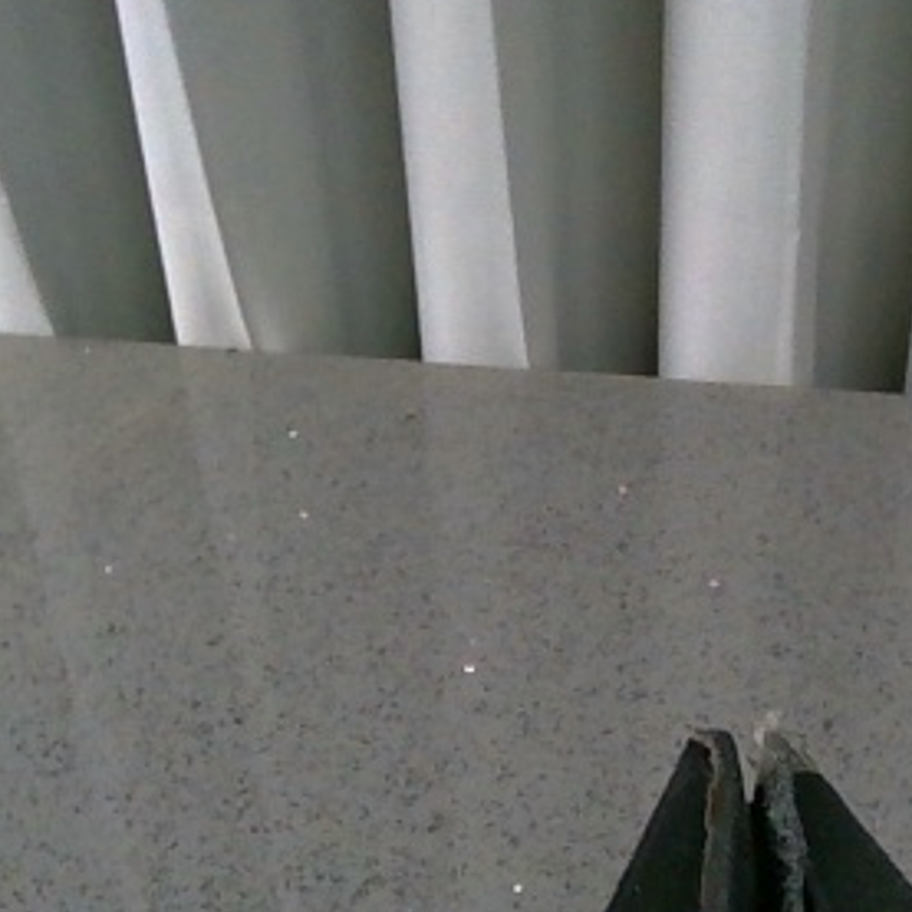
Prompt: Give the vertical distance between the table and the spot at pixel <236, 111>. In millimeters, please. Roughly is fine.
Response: ~139 mm

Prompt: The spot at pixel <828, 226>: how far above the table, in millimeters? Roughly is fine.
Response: ~88 mm

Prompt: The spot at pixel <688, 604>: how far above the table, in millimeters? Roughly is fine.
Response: ~0 mm

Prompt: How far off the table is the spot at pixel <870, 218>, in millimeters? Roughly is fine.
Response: ~88 mm

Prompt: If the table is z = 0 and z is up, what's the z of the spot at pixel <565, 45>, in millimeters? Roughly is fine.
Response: ~171 mm

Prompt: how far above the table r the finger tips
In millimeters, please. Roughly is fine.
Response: ~239 mm

